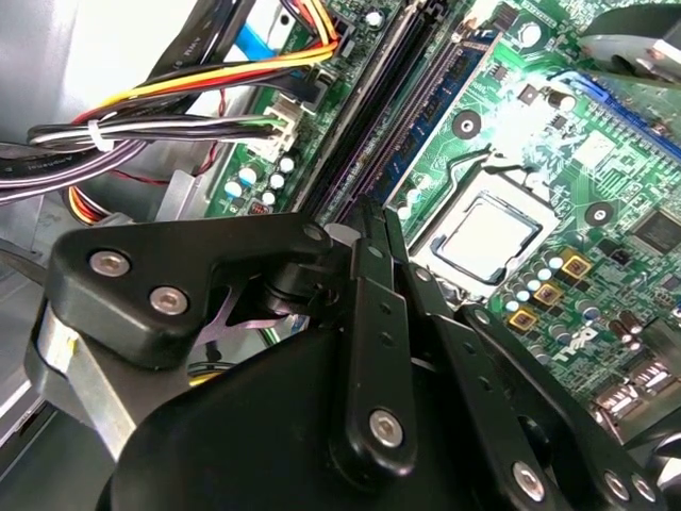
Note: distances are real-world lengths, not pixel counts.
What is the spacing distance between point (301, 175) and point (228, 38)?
0.07m

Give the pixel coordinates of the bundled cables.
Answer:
(160, 133)

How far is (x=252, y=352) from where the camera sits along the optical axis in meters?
0.26

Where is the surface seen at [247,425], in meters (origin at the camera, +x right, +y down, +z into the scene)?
(-0.014, 0.026, 0.063)

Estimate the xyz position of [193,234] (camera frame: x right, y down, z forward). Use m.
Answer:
(-0.032, -0.004, 0.092)

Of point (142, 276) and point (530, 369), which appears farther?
point (530, 369)

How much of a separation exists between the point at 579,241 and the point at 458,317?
4.33 inches

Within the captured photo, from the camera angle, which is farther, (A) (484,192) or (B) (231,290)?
(A) (484,192)

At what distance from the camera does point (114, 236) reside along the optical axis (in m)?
0.08

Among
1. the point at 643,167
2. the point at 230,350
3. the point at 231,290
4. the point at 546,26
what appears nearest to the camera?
the point at 231,290

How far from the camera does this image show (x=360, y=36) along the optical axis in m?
0.16

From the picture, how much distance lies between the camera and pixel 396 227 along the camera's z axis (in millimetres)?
155

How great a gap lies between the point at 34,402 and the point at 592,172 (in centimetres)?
25.5

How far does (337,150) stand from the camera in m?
0.18

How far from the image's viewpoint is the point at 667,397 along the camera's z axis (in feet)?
0.69

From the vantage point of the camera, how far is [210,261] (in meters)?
0.09

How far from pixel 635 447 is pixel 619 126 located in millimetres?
141

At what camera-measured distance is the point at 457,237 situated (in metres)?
0.20
